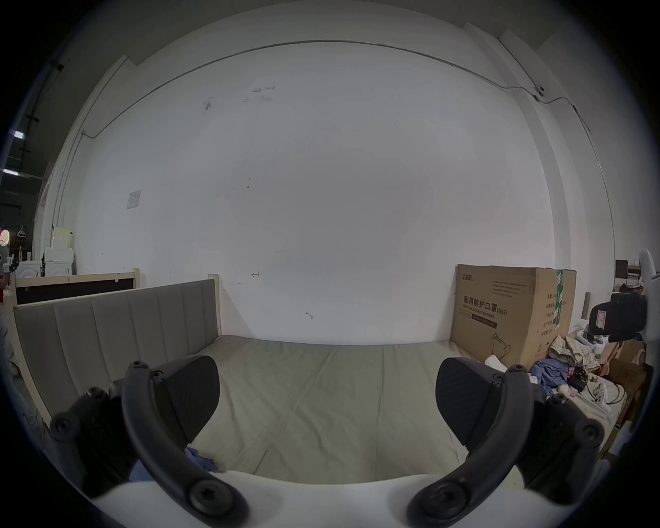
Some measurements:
From the viewpoint of this photo, the spot at 207,186 is 111 cm away.
From the lens, the spot at 308,335 is about 111 cm away.
The camera sees the spot at 259,319 at a depth of 112 cm.
Judging by eye, the spot at 269,339 is 112 cm from the camera.
Judging by eye, the spot at 406,401 is 54 cm from the camera.
As the crow flies, the spot at 450,249 to the spot at 269,339 is 127 cm.
